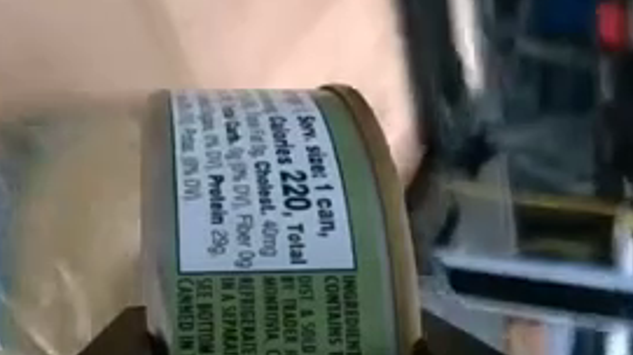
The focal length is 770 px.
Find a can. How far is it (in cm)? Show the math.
Pixel: (279, 269)
Endpoints: (166, 348), (416, 340)
Size in pixels = √((416 − 166)² + (348 − 340)²) = 250 px
Physical size ≈ 3.0 cm
Depth = focal length × physical size / size in pixels = 770 × 3.0 / 250 = 9.2 cm
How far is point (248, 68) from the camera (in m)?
0.417
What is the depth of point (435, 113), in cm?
65.3
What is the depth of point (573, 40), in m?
2.824
